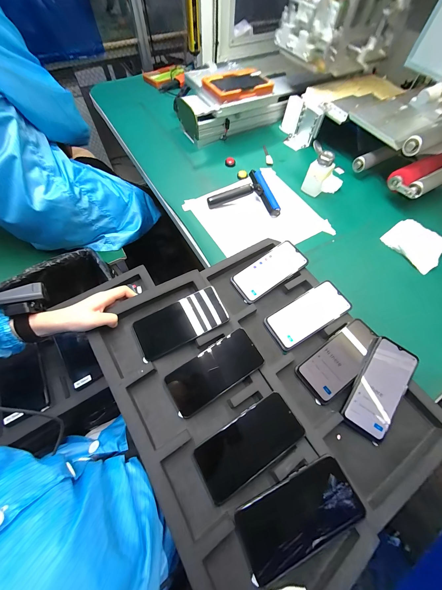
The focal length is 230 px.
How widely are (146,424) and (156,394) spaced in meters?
0.044

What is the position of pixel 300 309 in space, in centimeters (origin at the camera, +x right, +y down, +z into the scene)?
(16.3, 2.9, 46.2)

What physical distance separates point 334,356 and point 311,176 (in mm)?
473

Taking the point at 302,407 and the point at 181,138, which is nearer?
the point at 302,407

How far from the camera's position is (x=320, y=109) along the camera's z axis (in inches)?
26.66

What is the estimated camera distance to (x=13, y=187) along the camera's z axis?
0.548 m

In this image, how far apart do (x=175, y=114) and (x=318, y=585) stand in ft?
3.837

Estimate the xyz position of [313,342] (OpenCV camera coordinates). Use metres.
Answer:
(0.177, 0.090, 0.434)

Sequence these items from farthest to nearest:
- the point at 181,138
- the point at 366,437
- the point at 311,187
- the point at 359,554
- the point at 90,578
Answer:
the point at 181,138 → the point at 311,187 → the point at 366,437 → the point at 359,554 → the point at 90,578

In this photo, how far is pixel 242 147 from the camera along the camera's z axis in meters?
0.727

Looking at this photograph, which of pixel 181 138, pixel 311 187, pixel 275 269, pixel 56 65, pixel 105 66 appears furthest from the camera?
pixel 105 66

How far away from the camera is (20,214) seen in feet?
1.962

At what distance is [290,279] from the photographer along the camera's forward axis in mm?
486

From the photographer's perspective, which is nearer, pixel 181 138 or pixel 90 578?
pixel 90 578

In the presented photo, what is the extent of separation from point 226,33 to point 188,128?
0.390 metres

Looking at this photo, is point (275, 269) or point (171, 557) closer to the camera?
point (171, 557)

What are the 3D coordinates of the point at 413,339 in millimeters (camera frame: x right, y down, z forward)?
(412, 95, 484)

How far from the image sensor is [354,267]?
21.90 inches

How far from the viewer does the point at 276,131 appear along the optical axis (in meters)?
0.800

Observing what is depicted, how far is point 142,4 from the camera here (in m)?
0.938

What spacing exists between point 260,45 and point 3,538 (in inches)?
56.62

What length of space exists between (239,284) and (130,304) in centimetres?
22.3

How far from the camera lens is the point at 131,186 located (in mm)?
813
